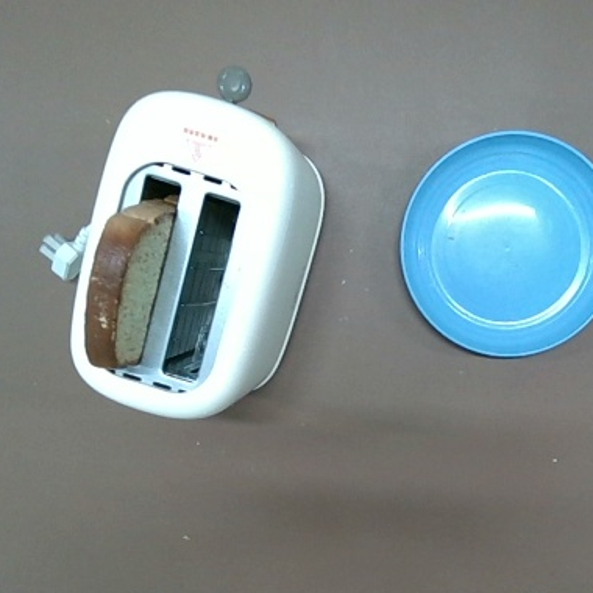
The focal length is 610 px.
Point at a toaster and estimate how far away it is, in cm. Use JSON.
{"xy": [200, 152], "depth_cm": 39.8}
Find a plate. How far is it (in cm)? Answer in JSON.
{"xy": [512, 222], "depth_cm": 55.2}
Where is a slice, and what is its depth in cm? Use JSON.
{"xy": [131, 253], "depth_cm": 35.3}
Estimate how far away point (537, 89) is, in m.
0.540
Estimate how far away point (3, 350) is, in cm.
58.6
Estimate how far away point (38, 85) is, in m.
0.545
